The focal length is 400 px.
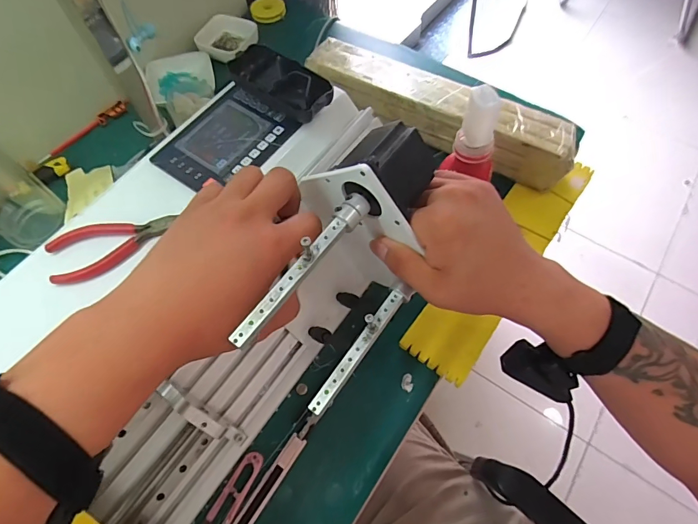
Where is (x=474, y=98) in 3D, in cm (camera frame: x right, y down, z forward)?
(11.3, -14.7, 36.6)

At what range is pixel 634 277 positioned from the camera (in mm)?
1359

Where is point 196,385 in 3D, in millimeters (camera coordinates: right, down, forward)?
(-129, 105, 343)

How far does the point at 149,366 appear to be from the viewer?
22.1 cm

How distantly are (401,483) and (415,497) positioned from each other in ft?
0.07

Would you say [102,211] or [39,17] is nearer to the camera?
[102,211]

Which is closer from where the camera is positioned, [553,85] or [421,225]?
[421,225]

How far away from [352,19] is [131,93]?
1991 millimetres

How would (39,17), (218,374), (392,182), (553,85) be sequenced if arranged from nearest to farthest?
(392,182) → (218,374) → (39,17) → (553,85)

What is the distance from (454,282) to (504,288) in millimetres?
40

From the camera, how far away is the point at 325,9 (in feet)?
2.53

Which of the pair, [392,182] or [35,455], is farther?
[392,182]

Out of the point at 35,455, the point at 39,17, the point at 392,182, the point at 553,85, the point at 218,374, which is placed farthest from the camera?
the point at 553,85

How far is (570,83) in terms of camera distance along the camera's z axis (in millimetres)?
1686

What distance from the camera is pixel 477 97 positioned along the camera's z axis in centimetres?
36.4

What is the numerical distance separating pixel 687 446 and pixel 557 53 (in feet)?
6.21

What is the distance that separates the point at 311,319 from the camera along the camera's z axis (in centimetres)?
39.9

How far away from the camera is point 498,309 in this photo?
1.039ft

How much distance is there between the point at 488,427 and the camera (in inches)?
43.06

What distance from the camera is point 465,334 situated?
43.4 centimetres

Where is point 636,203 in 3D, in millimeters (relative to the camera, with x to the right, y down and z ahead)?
(1086, -220, 1531)

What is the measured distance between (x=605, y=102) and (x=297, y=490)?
1828 millimetres

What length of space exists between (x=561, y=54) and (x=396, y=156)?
189.9cm
